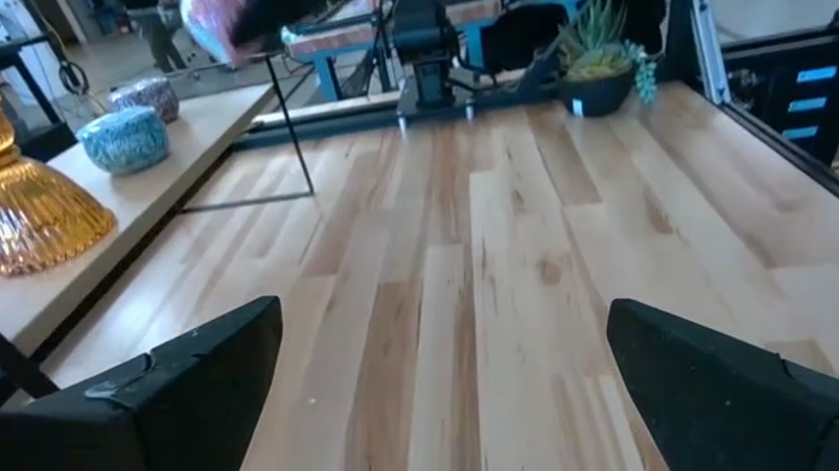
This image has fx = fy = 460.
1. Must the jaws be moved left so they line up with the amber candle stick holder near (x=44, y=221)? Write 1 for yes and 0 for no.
1
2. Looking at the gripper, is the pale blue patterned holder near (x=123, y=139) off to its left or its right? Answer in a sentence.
Horizontally, the pale blue patterned holder near (x=123, y=139) is offset from the gripper to the left.
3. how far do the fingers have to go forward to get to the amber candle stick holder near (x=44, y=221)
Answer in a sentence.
Looking down the gripper's axis, the fingertips are behind the amber candle stick holder near (x=44, y=221) by 15.5 cm.
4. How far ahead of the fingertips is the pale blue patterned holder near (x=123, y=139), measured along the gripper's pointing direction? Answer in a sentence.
Depth-wise, along the approach, the pale blue patterned holder near (x=123, y=139) lies in front of the fingers by 26.3 cm.
